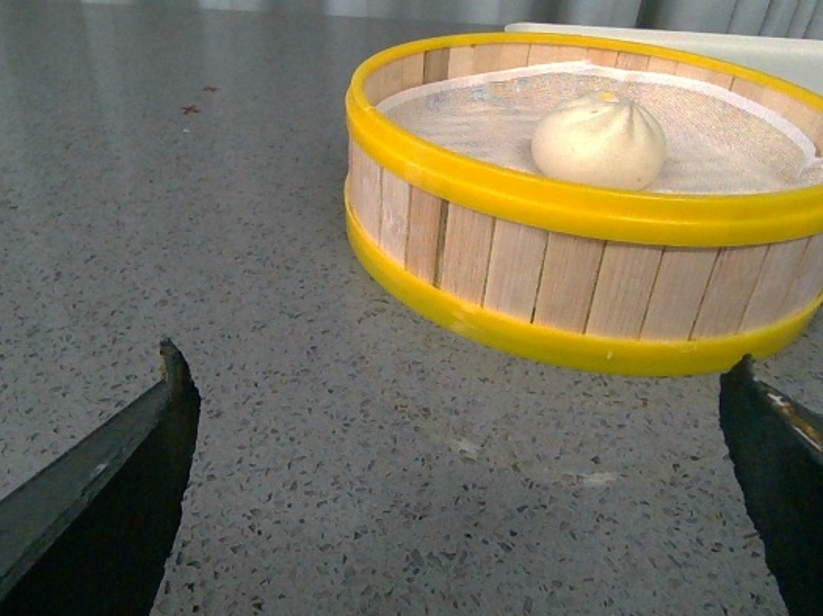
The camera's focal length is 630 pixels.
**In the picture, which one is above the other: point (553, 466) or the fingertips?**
the fingertips

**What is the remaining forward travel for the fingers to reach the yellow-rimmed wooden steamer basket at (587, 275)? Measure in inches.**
3.6

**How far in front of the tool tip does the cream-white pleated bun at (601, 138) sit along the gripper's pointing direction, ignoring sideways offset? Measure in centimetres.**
17.5

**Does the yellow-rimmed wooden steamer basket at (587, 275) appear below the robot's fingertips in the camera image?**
no

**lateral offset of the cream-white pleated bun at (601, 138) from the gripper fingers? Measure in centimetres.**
right by 7.7

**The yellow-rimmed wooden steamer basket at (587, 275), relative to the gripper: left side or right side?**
right

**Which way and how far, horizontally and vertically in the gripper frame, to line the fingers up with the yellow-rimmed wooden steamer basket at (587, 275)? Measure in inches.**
right by 2.0; down by 1.3

